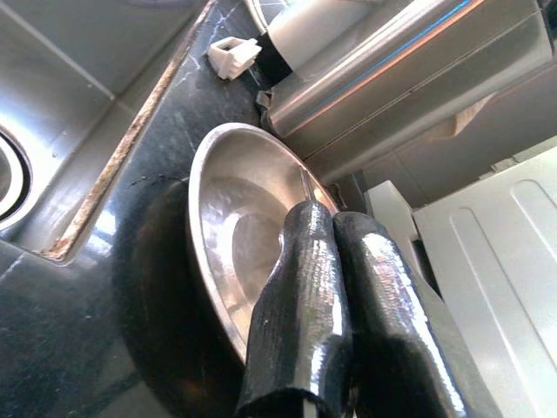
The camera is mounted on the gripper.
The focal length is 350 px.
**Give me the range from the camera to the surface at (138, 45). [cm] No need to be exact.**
47 cm.

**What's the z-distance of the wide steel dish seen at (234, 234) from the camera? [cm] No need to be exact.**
23 cm.

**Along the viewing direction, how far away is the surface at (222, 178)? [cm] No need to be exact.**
23 cm.

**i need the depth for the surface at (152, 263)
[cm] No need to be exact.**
17 cm.

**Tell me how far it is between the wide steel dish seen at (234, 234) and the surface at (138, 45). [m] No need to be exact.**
0.38 m.

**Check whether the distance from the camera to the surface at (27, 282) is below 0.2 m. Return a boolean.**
True

